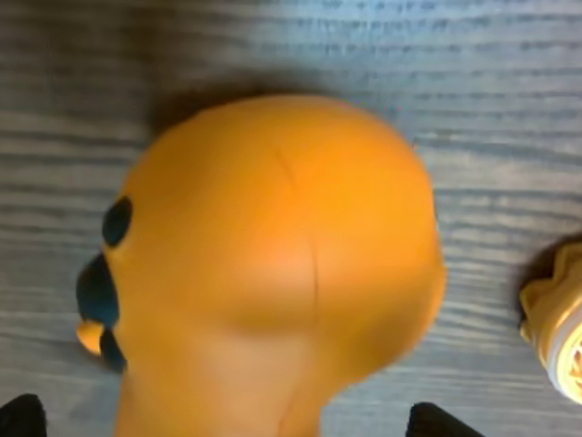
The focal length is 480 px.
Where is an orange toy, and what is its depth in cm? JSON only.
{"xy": [261, 287], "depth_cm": 7.0}
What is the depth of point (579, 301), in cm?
12.4
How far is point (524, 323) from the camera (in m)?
0.151
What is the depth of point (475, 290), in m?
0.146
